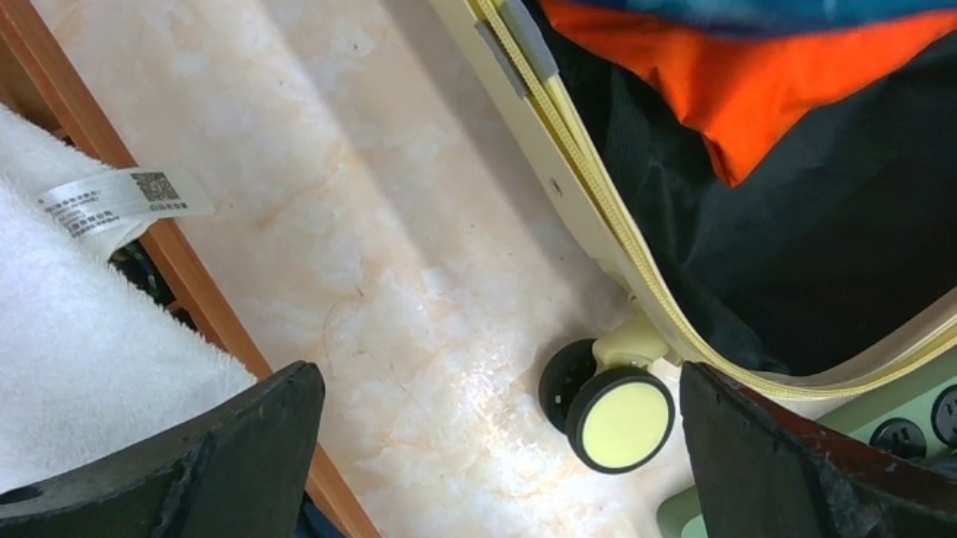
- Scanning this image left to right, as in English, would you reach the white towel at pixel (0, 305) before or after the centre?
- Before.
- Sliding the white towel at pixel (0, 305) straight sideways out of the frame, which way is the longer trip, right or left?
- Right.
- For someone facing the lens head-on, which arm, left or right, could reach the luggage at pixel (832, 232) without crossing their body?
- Left.
